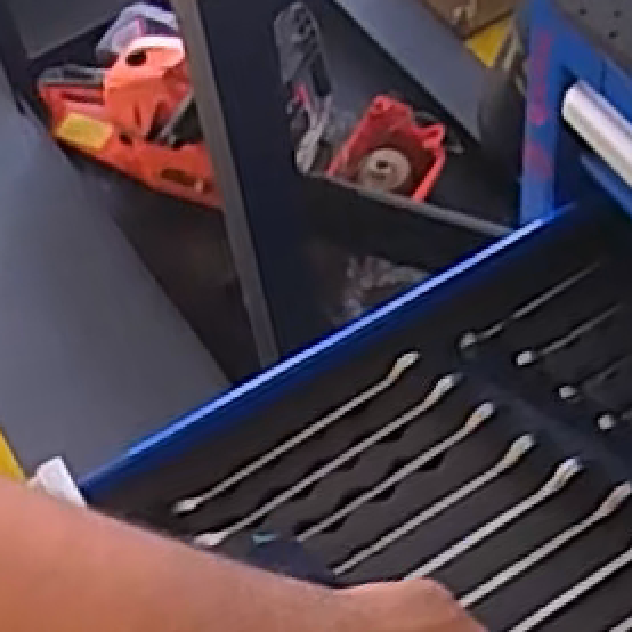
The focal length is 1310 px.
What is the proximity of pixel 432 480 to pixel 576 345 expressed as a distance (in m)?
0.110

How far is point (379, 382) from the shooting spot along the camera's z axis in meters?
0.690

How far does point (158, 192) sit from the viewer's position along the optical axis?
5.712ft

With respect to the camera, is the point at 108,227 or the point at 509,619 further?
the point at 108,227

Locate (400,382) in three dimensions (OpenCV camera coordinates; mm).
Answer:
(45, 35, 689)

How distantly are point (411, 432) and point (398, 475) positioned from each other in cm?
2.4

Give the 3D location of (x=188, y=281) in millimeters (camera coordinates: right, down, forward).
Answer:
(-164, -44, 1690)

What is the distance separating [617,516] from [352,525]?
0.130 m

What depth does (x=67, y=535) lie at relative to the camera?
425mm

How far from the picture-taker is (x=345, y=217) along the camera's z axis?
1610 millimetres

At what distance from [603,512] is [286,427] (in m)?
0.166

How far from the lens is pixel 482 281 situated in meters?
0.714

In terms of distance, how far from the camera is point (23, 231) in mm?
1868

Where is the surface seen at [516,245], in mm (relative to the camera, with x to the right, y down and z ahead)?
(111, -39, 720)

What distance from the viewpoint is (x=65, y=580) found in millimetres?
416

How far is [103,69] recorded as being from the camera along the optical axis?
1.748 metres

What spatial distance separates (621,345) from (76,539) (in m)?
0.364

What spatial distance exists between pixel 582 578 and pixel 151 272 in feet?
3.956

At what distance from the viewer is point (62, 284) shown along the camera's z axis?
1.837 m
